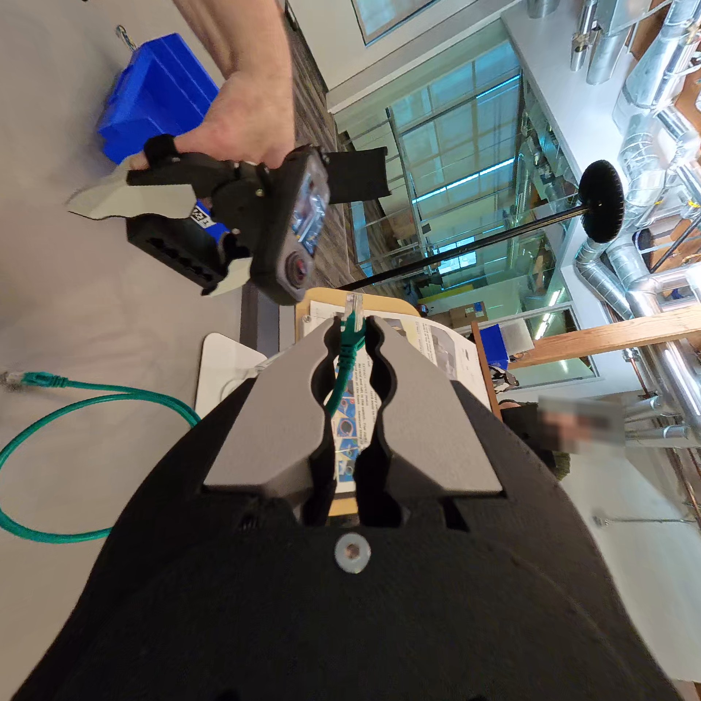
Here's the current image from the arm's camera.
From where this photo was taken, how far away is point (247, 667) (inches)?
1.5 in
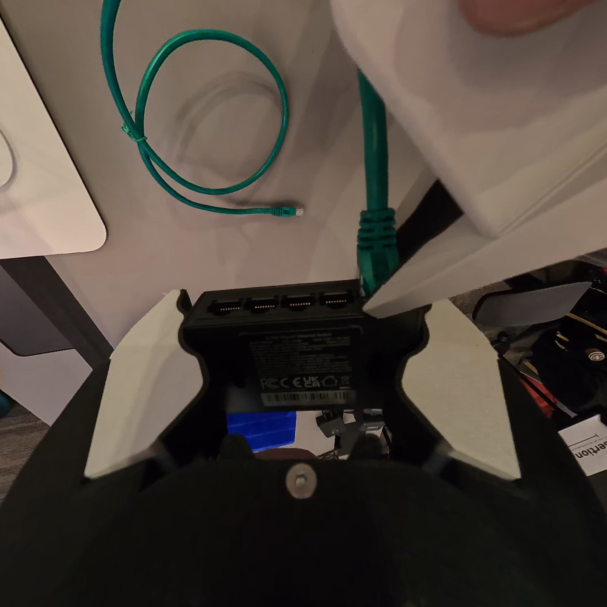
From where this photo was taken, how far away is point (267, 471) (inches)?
2.0 in
